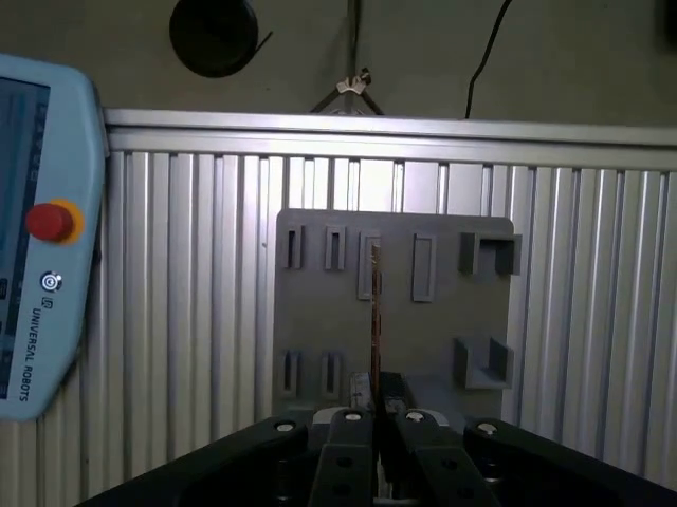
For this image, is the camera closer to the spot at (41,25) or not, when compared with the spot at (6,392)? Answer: no
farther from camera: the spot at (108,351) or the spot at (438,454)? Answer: the spot at (108,351)
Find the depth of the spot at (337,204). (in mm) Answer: 367 mm
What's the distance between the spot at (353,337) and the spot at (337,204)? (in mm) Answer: 118 mm
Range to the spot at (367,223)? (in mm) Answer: 361 mm
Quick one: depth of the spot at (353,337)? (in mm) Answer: 368 mm
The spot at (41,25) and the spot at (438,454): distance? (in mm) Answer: 1524 mm
